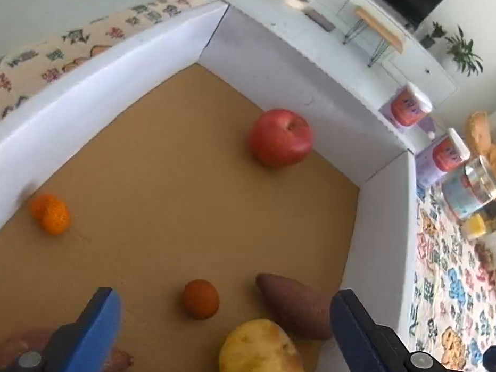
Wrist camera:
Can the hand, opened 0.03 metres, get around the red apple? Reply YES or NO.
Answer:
NO
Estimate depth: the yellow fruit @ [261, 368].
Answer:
approx. 0.198 metres
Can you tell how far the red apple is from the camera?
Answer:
approx. 0.332 metres
